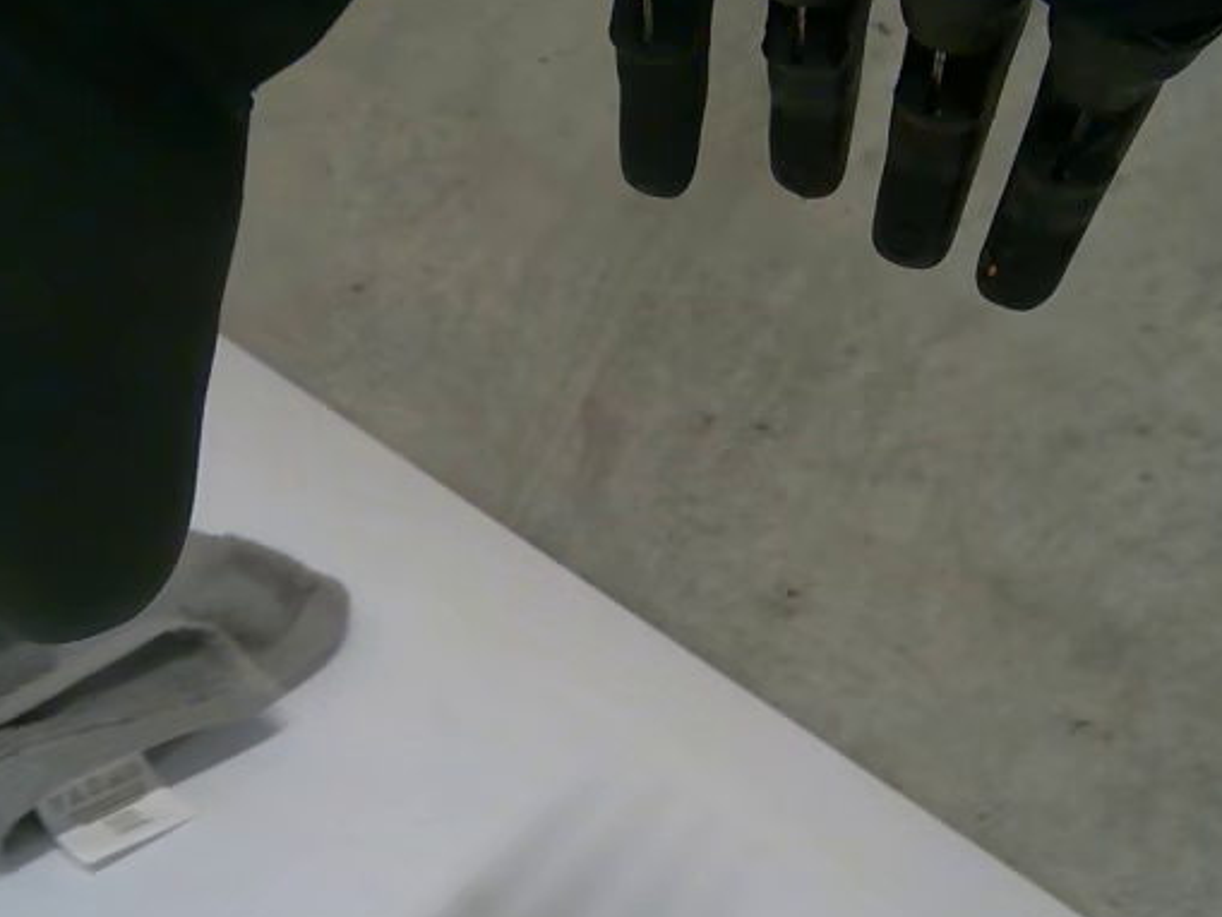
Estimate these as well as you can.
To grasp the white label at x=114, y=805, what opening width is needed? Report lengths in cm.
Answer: My estimate is 4 cm.
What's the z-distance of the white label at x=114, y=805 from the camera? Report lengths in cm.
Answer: Roughly 33 cm.
